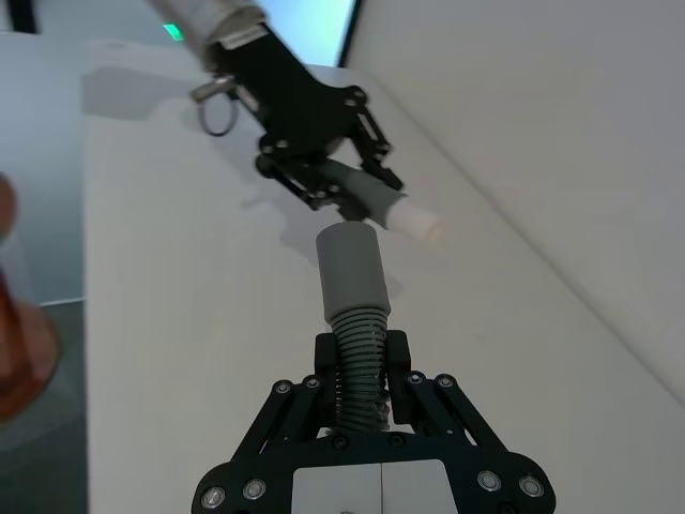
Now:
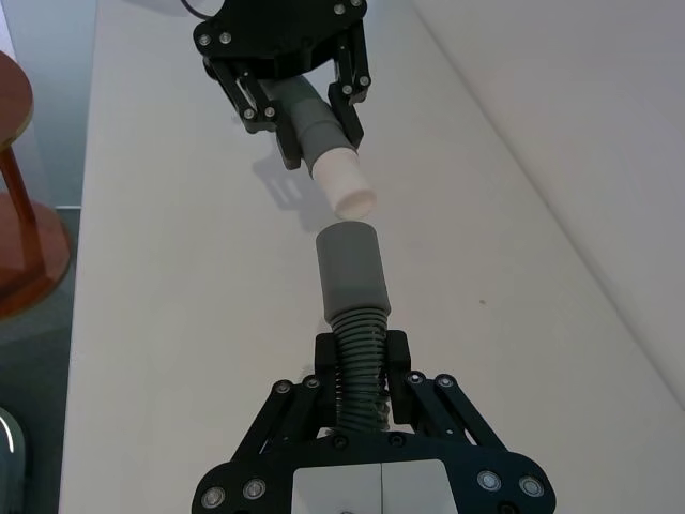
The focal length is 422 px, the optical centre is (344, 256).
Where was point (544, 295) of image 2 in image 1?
[538, 323]
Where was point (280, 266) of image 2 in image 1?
[286, 332]
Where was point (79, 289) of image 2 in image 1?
[95, 384]
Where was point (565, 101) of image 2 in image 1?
[522, 143]
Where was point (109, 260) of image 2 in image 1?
[121, 351]
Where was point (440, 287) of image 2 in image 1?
[440, 331]
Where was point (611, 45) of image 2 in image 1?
[552, 92]
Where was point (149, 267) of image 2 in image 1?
[160, 351]
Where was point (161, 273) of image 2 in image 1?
[172, 356]
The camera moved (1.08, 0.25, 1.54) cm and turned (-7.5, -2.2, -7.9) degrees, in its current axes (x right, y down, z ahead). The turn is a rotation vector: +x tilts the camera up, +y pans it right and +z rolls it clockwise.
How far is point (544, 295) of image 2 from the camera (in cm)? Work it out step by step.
In image 1: (538, 323)
Lens distortion: small
With the camera's turn undone = (538, 323) rotated by (7.5, 2.2, 7.9) degrees = (547, 295)
Disparity in x = 547 − 544 = 3 px, too small to triangulate
Depth by eye ≈ 39.6 cm
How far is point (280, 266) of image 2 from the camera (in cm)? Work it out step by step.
In image 1: (286, 332)
Lens distortion: small
With the camera's turn undone = (286, 332) rotated by (7.5, 2.2, 7.9) degrees = (297, 269)
Disparity in x = 297 − 280 = 17 px
Pixels from centre = 297 − 344 = -47 px
Depth = (focal length × move right − pixels from centre × move ahead) ÷ disparity = (422 × 1.08 − (-47) × 1.54) ÷ 17 = (455.76 − (-72.38)) ÷ 17 = 528.14 ÷ 17 = 31.1 cm
